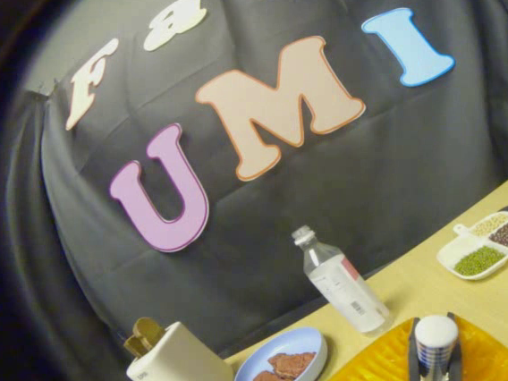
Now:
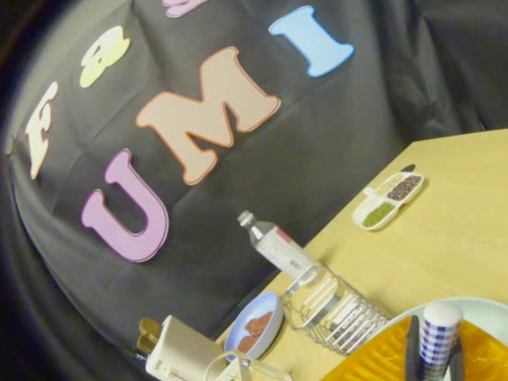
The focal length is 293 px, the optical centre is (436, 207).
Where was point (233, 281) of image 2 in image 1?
[269, 298]
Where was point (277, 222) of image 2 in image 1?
[342, 248]
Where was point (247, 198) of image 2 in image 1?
[306, 209]
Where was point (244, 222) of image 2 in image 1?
[300, 240]
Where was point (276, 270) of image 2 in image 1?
[324, 301]
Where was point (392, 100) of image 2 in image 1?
[491, 127]
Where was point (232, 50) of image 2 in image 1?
[318, 40]
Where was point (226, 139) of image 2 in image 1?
[296, 137]
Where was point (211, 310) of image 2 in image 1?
[233, 323]
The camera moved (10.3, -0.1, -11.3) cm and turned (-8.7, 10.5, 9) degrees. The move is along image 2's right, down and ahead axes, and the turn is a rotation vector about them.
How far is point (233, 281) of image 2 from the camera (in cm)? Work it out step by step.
In image 1: (269, 298)
Lens distortion: too large to triangulate
Depth by eye: about 72.7 cm
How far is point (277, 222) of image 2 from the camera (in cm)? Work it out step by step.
In image 1: (342, 248)
Lens distortion: too large to triangulate
Depth by eye: about 79.8 cm
